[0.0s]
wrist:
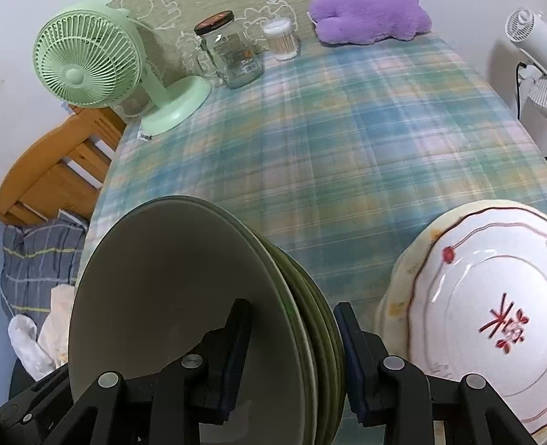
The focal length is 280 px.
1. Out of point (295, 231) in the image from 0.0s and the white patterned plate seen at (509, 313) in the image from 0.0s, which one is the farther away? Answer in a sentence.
That would be point (295, 231) in the image from 0.0s.
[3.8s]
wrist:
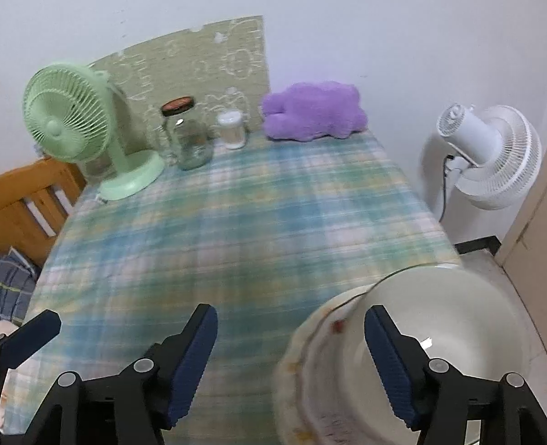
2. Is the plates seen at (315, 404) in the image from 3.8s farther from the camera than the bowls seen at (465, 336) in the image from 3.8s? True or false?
True.
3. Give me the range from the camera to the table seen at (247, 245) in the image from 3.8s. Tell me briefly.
Estimated at 38.8 cm.
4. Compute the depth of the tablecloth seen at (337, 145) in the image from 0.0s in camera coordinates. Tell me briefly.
Roughly 32.4 cm from the viewpoint.
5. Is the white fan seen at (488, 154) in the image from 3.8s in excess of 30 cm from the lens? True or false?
True.
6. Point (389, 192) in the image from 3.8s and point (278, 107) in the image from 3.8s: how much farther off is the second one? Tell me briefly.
13.4 cm behind.
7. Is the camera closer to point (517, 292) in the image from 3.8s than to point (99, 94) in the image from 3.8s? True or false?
False.
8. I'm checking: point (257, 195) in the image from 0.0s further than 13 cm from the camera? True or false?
True.
